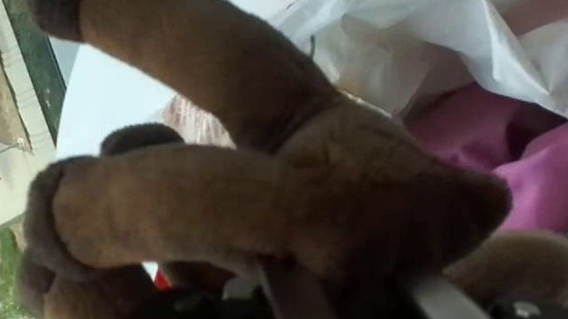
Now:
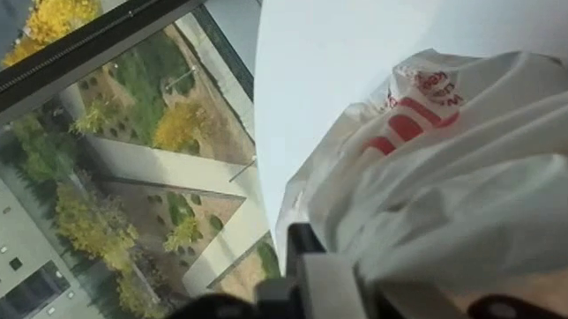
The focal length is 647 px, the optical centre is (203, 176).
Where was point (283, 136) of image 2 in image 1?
[79, 104]
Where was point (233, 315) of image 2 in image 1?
on the gripper
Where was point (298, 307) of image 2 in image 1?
on the gripper
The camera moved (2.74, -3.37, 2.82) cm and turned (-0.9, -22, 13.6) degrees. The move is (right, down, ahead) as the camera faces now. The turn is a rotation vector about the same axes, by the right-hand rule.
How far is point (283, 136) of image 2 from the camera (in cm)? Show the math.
In image 1: (79, 104)
Lens distortion: small
Without the rotation = (79, 104) rotated by (0.9, 22, -13.6) degrees = (313, 95)
Shift in y = 95 - 136 = -41 px
Pixels from centre = 95 - 176 = -81 px
Depth = (focal length * move down - pixels from centre * move ahead) / shift = (647 * (-3.37) - (-81) * 2.82) / (-41) = (-2180.39 - (-228.42)) / (-41) = -1951.97 / (-41) = 47.6 cm
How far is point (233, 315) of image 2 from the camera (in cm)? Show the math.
In image 1: it moves with the camera, so can't triangulate
Estimated depth: about 11.6 cm
